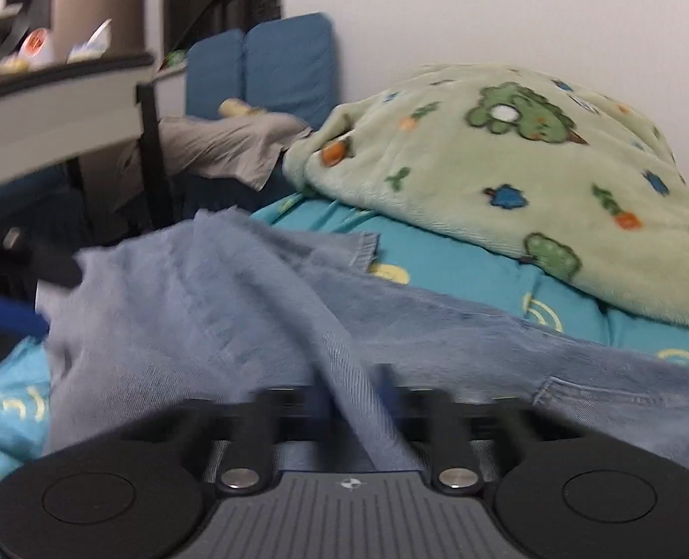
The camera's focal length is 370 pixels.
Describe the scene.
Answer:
A blue denim garment lies spread on a bed with a turquoise sheet, with a black gripper in the foreground. A pale green blanket with a cartoon pattern is bunched up behind it. Blue cushions and a crumpled greyish-beige cloth are in the background, beside part of a table.
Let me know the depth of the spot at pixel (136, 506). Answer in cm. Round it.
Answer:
4 centimeters
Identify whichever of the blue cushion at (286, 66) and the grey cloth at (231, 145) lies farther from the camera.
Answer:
The blue cushion
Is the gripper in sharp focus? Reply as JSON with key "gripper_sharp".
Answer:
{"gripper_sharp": false}
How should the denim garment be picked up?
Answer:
Pinch a raised fold and lift gently.
